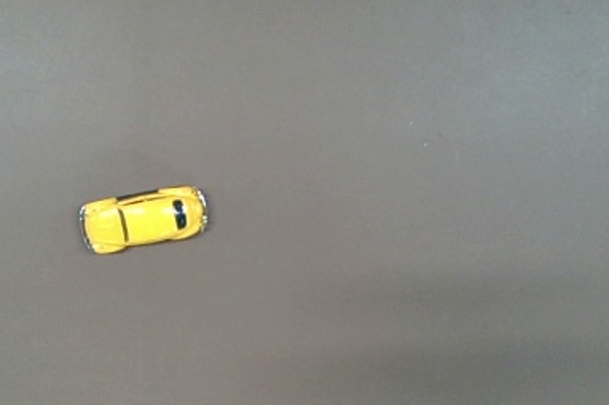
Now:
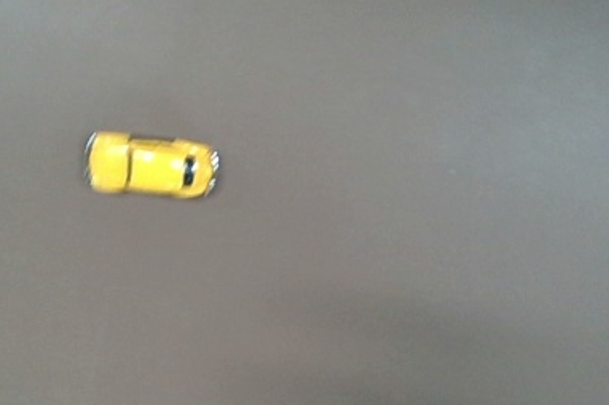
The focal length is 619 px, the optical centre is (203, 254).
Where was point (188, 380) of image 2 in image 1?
out of view
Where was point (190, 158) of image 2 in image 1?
[177, 202]
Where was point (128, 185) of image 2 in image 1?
[127, 242]
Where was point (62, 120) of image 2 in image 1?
[51, 199]
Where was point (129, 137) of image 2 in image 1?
[116, 200]
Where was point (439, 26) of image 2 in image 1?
[372, 16]
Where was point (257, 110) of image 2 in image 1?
[227, 140]
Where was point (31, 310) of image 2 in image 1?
[69, 384]
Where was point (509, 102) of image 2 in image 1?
[458, 66]
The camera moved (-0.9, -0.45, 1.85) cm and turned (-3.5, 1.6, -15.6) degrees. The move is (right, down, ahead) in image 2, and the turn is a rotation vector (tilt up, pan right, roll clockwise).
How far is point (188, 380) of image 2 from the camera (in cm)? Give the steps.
Same point in image 1: out of view, so can't triangulate
Depth ≈ 58.3 cm
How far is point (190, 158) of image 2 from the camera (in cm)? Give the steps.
Same point in image 1: (177, 202)
Lens distortion: small
Without the rotation = (177, 202) rotated by (3.5, -1.6, 15.6) degrees = (180, 157)
Parallax in x = 180 - 190 = -10 px
Pixels from centre = 180 - 203 = -23 px
Depth = (focal length × move right - pixels from centre × move ahead) / parallax = (619 × (-0.9) - (-23) × 1.85) / (-10) = (-557.1 - (-42.55)) / (-10) = -514.55 / (-10) = 51.5 cm
